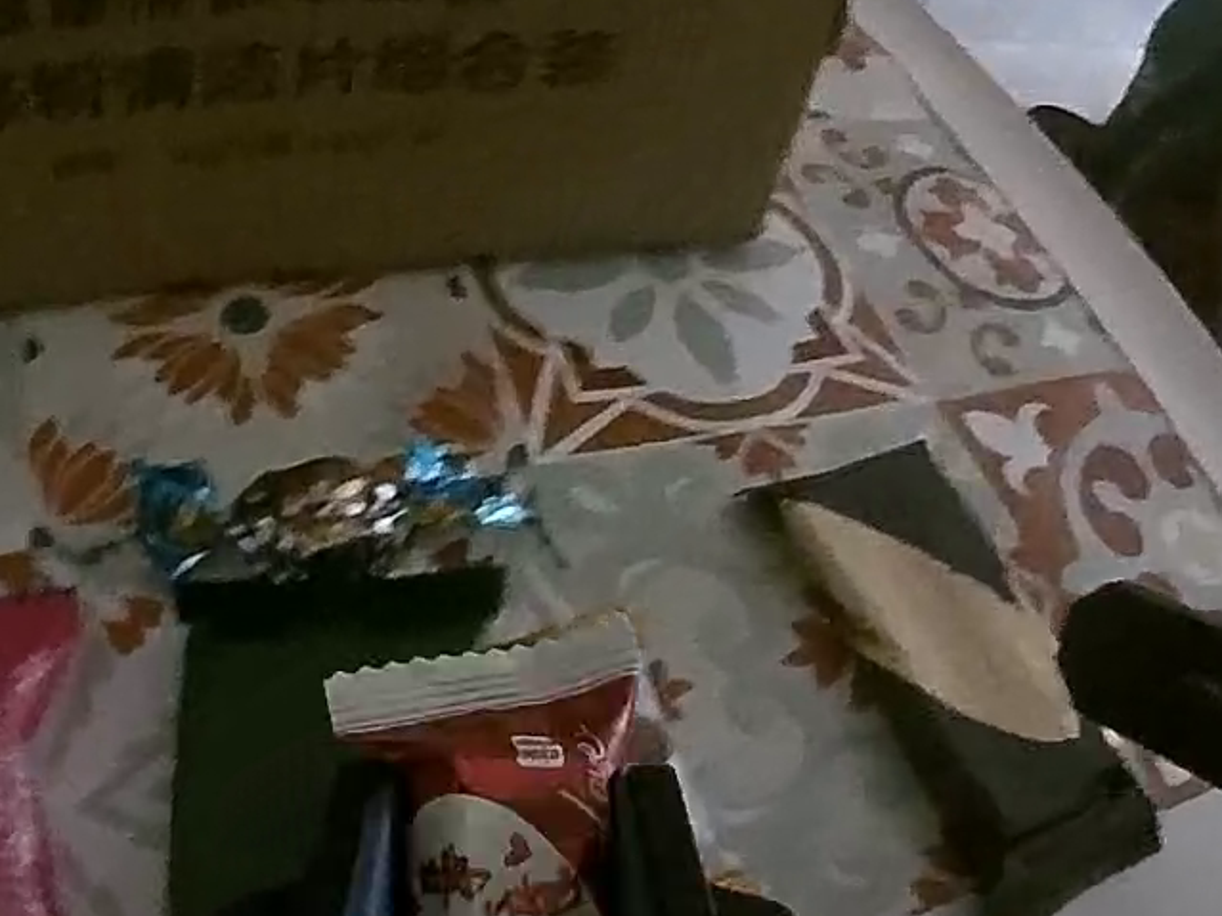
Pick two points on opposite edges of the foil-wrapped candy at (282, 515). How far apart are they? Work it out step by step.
Actual size ≈ 6.6 cm
Opposite edges: (134, 528), (527, 495)
Size in pixels = sqrt((527 - 134)^2 + (528 - 495)^2) = 394 px
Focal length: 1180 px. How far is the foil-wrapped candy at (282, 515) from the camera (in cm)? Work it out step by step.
Depth = focal length * actual size / size in pixels = 1180 * 6.6 / 394 = 19.8 cm
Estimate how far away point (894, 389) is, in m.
0.239
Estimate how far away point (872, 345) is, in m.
0.246
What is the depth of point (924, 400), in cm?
23.8
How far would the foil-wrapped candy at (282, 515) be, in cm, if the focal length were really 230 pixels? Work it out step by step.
Depth = focal length * actual size / size in pixels = 230 * 6.6 / 394 = 3.9 cm
